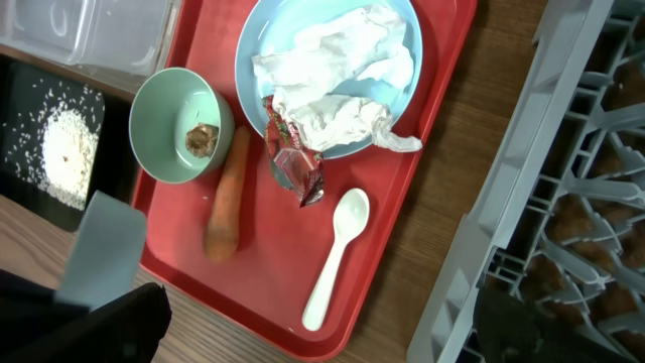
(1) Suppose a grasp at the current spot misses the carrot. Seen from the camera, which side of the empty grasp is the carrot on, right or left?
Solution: left
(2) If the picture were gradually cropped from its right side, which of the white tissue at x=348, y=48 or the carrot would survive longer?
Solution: the carrot
